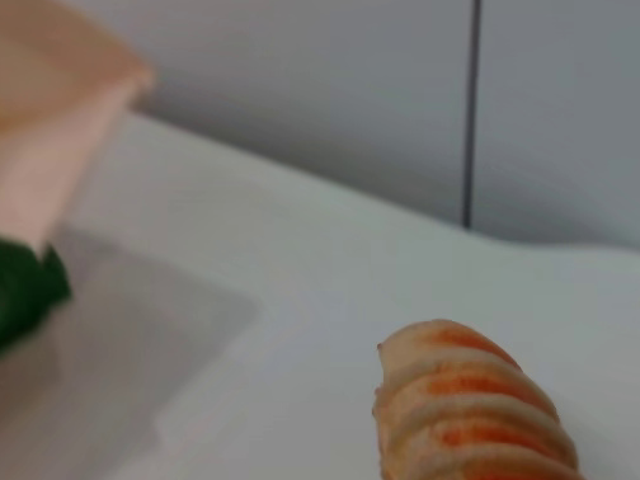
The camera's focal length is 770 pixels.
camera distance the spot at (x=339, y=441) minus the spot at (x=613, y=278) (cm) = -6.2
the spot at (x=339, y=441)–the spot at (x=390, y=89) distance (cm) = 19.9
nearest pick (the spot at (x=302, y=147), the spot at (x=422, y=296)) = spot at (x=422, y=296)
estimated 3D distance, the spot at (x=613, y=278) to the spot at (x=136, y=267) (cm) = 23.7
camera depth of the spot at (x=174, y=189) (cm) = 44.7
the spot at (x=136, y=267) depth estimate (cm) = 39.6
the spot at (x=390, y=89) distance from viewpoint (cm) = 42.0
